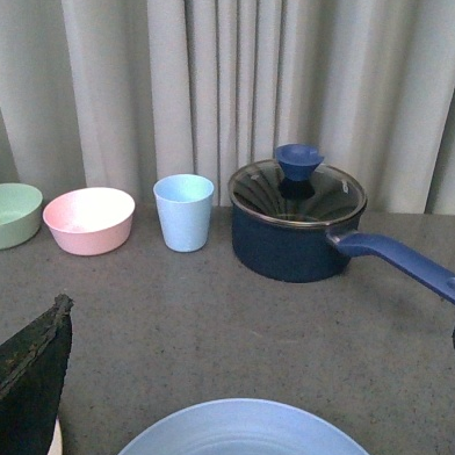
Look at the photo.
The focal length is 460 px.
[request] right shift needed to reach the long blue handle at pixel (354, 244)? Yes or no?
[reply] yes
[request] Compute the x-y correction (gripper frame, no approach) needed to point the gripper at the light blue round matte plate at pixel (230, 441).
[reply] left: 0.2 centimetres, down: 26.5 centimetres
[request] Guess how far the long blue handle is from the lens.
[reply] 49.4 centimetres
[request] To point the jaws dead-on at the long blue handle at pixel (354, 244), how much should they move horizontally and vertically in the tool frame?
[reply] right: 13.2 centimetres, down: 20.5 centimetres
